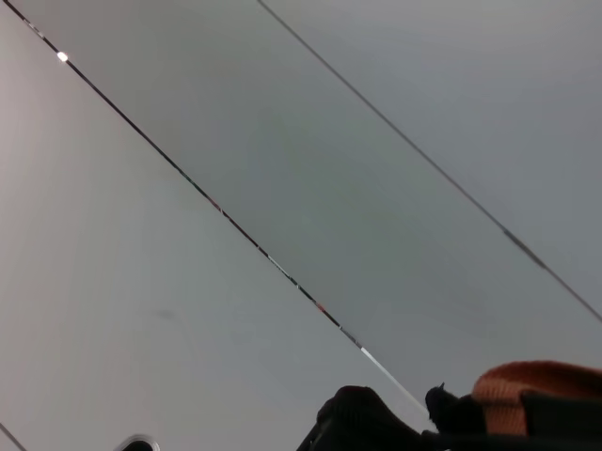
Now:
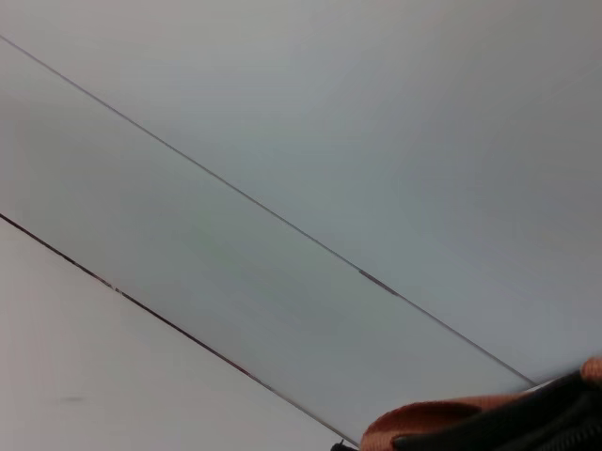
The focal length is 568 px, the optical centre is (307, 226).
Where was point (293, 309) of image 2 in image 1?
[408, 262]
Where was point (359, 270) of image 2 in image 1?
[502, 227]
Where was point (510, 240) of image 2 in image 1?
out of view
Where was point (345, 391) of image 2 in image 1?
[445, 364]
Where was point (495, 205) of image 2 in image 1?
out of view
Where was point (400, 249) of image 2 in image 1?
[563, 208]
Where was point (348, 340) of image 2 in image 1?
[464, 308]
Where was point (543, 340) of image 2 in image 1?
out of view
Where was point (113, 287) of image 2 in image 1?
[219, 208]
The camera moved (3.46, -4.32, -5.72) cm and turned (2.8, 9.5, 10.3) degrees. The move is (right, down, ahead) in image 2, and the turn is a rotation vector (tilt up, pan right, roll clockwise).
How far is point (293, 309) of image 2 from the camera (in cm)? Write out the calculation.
Match in image 1: (408, 262)
Lens distortion: small
Corrected for the turn = (408, 262) rotated by (-2.8, -9.5, -10.3) degrees = (321, 279)
Parallax in y = 279 - 309 = -30 px
Pixels from centre = 279 - 226 = 53 px
Depth = (focal length * move down - pixels from centre * move ahead) / parallax = (568 * (-4.32) - 53 * (-5.72)) / (-30) = (-2453.76 - (-303.16)) / (-30) = -2150.6 / (-30) = 71.7 cm
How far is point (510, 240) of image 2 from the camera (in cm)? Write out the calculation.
Match in image 1: out of view, so can't triangulate
Depth ~ 48.1 cm
